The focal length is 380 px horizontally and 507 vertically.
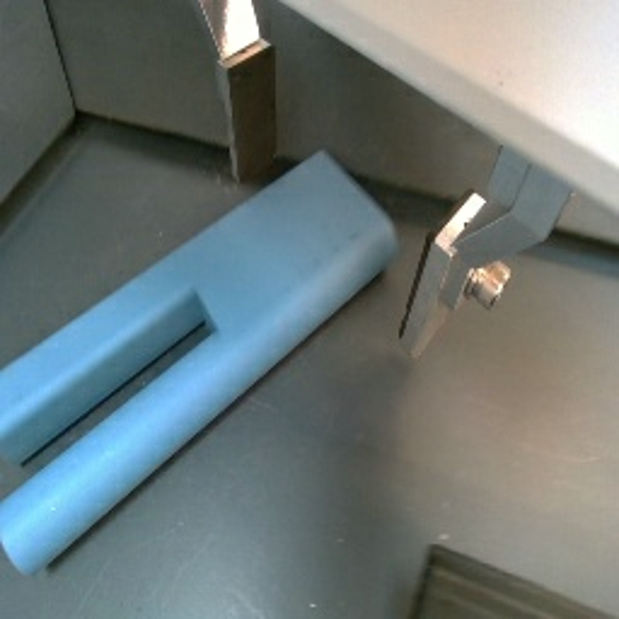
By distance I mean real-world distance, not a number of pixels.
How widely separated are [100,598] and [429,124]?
7.23 inches

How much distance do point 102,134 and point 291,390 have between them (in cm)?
16.6

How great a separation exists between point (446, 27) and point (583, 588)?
0.412 feet

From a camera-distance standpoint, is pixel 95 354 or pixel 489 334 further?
pixel 489 334

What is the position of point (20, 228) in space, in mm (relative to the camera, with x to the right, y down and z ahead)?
(-139, -31, 185)

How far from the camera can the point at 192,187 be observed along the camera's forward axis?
19.5cm

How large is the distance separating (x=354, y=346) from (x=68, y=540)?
0.349 ft

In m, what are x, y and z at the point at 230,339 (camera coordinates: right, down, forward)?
(-0.025, 0.007, 0.131)

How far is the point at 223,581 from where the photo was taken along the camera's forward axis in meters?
0.12

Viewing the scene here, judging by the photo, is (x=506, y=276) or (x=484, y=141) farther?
(x=484, y=141)

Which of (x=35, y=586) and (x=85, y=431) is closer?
(x=35, y=586)

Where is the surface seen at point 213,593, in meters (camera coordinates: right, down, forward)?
(-0.027, 0.065, 0.115)

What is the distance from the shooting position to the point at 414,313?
12.7cm

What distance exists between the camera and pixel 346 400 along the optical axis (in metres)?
0.14

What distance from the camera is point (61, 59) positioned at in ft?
0.70

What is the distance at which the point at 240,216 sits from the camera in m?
0.16

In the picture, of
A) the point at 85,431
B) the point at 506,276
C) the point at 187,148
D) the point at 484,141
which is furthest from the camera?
the point at 187,148

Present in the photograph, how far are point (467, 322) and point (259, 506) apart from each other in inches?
3.87

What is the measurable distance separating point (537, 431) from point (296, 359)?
0.09 meters

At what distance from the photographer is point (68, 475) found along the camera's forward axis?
111 millimetres

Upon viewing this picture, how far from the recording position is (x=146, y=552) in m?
0.12

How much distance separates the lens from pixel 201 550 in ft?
0.40

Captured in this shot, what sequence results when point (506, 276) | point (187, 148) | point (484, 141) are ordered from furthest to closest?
point (187, 148) → point (484, 141) → point (506, 276)
